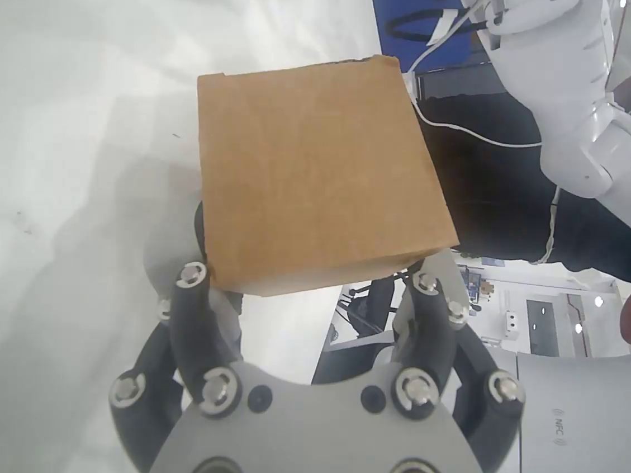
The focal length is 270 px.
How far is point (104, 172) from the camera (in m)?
0.114
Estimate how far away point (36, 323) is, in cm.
9.4
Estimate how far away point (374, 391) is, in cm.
6.0
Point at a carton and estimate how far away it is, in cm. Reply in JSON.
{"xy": [314, 169], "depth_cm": 9.1}
